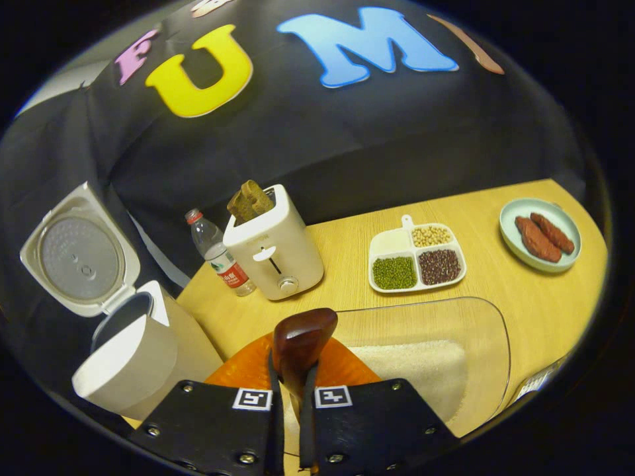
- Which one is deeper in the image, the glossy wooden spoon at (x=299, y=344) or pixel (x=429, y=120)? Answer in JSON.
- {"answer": "pixel (x=429, y=120)"}
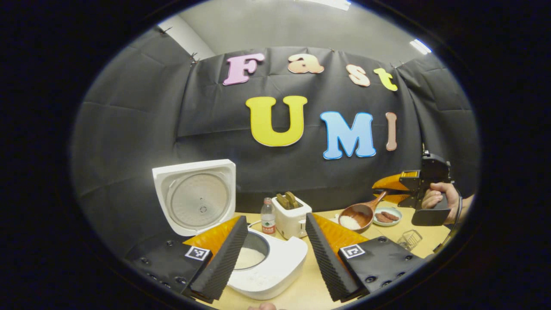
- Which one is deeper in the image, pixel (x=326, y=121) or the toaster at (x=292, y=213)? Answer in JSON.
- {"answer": "pixel (x=326, y=121)"}
